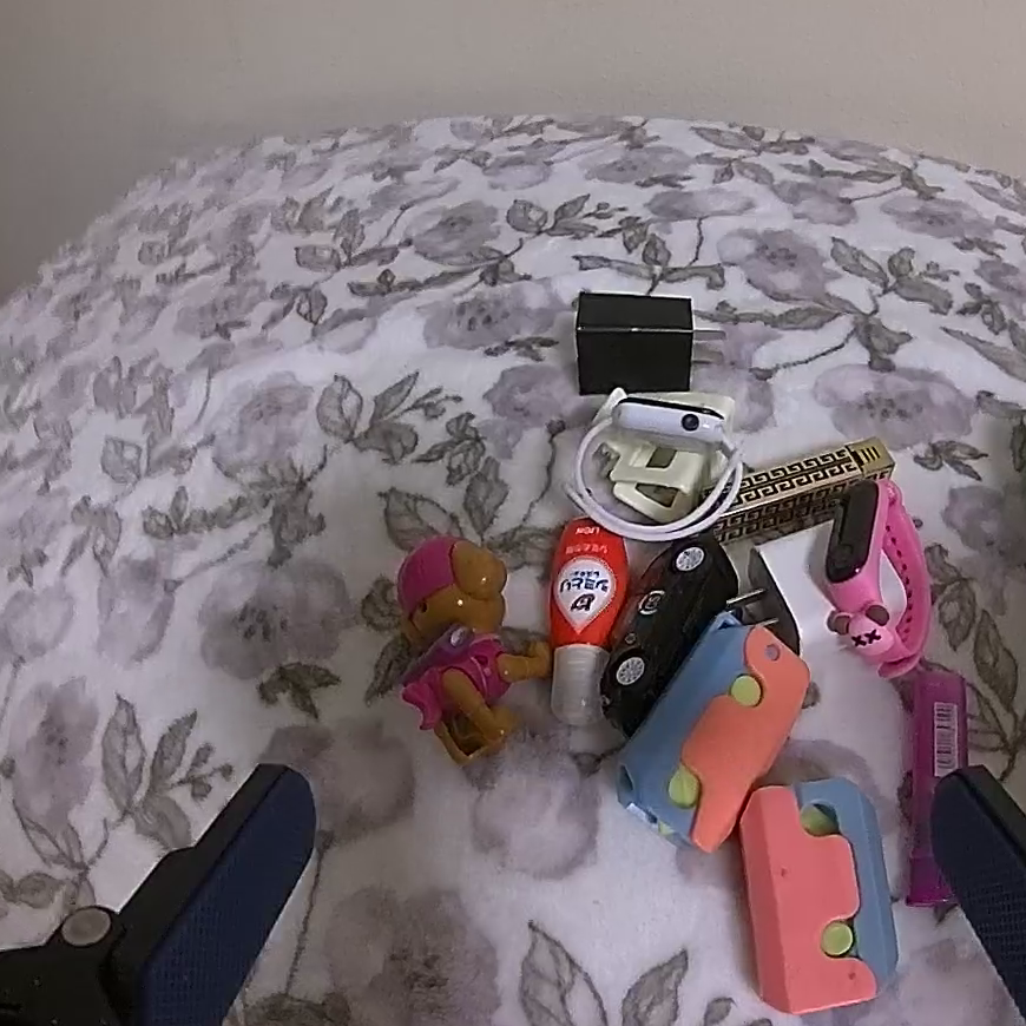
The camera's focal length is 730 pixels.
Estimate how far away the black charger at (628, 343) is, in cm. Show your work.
Physical size ≈ 5.1 cm
Edges: (574, 343), (694, 343)
Size in pixels = 694 - 574 = 120 px
Depth = focal length · physical size / size in pixels = 730 · 5.1 / 120 = 31.0 cm
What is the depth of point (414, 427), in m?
0.326
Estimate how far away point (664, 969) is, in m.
0.195
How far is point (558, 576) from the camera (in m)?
0.256
